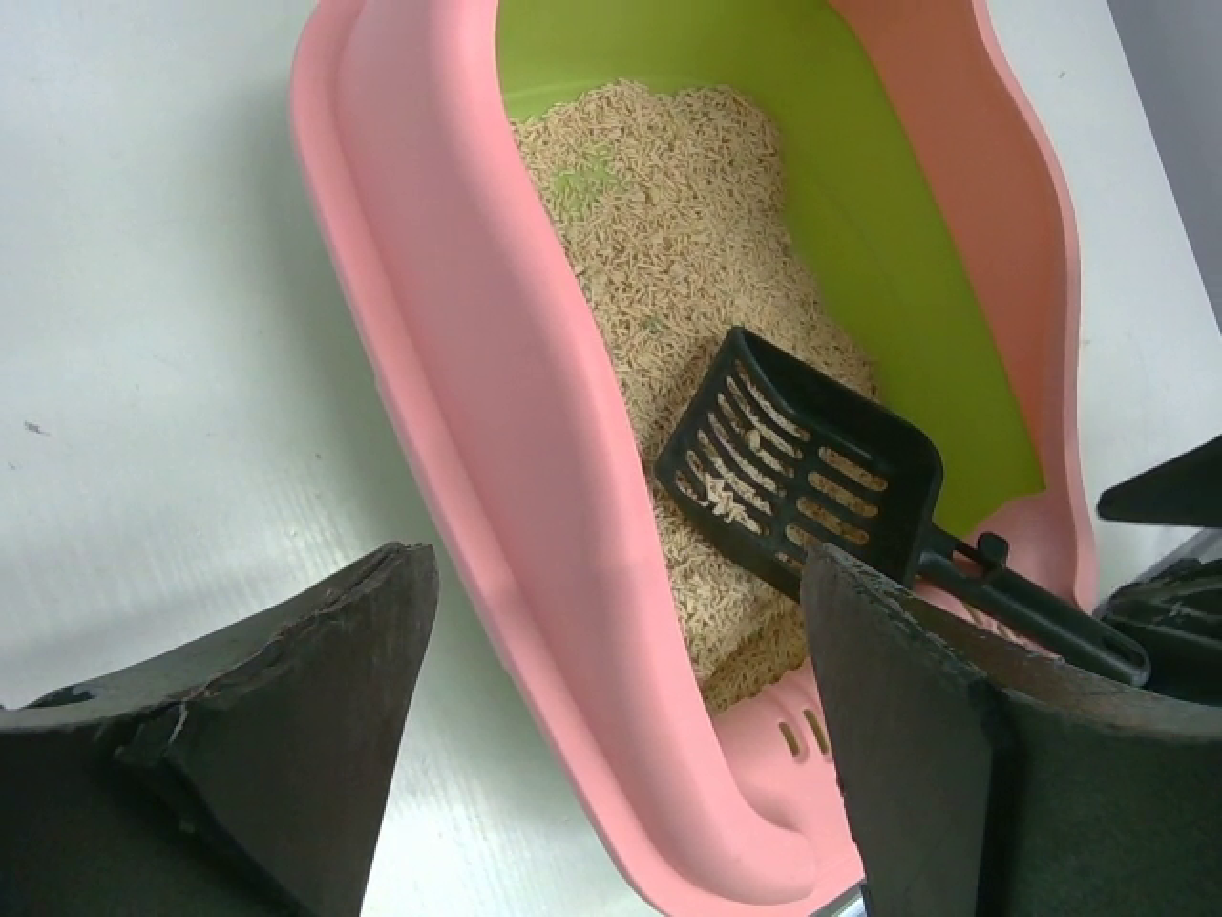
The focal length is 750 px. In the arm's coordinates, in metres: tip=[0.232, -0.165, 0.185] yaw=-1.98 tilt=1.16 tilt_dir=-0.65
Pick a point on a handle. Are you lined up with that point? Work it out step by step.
Handle: at (1003, 593)
Where the gripper would land if it went straight down: (473, 582)
Error right in the picture ≈ 0.220 m
Error up in the picture ≈ 0.002 m
Picture right, in the arm's axes = (cos(yaw), sin(yaw)) = (cos(-1.98), sin(-1.98)) = (-0.398, -0.917)
Picture up, in the arm's axes = (-sin(yaw), cos(yaw)) = (0.917, -0.398)
Move = error right × picture right + error up × picture up = 0.220 × (-0.398, -0.917) + 0.002 × (0.917, -0.398) = (-0.086, -0.203) m
Goal = tip + move = (0.232, -0.165) + (-0.086, -0.203) = (0.146, -0.368) m
Distance to move = √((-0.086)² + (-0.203)²) = 0.220 m
Lined up (within 0.02 m)? 0.220 ≥ 0.02, so no
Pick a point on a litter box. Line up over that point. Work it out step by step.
Litter box: at (930, 220)
Where the gripper would land if it went straight down: (473, 582)
Error right in the picture ≈ 0.210 m
Error up in the picture ≈ 0.176 m
Picture right, in the arm's axes = (cos(yaw), sin(yaw)) = (cos(-1.98), sin(-1.98)) = (-0.398, -0.917)
Picture up, in the arm's axes = (-sin(yaw), cos(yaw)) = (0.917, -0.398)
Move = error right × picture right + error up × picture up = 0.210 × (-0.398, -0.917) + 0.176 × (0.917, -0.398) = (0.078, -0.263) m
Goal = tip + move = (0.232, -0.165) + (0.078, -0.263) = (0.310, -0.428) m
Distance to move = √(0.078² + (-0.263)²) = 0.274 m
Already lined up (within 0.02 m)? 0.274 ≥ 0.02, so no
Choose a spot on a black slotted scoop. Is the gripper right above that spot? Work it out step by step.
Black slotted scoop: at (778, 463)
Where the gripper would land if it went straight down: (473, 582)
Error right in the picture ≈ 0.149 m
Error up in the picture ≈ 0.060 m
Picture right, in the arm's axes = (cos(yaw), sin(yaw)) = (cos(-1.98), sin(-1.98)) = (-0.398, -0.917)
Picture up, in the arm's axes = (-sin(yaw), cos(yaw)) = (0.917, -0.398)
Move = error right × picture right + error up × picture up = 0.149 × (-0.398, -0.917) + 0.060 × (0.917, -0.398) = (-0.004, -0.161) m
Goal = tip + move = (0.232, -0.165) + (-0.004, -0.161) = (0.228, -0.326) m
Distance to move = √((-0.004)² + (-0.161)²) = 0.161 m
Lined up (within 0.02 m)? 0.161 ≥ 0.02, so no
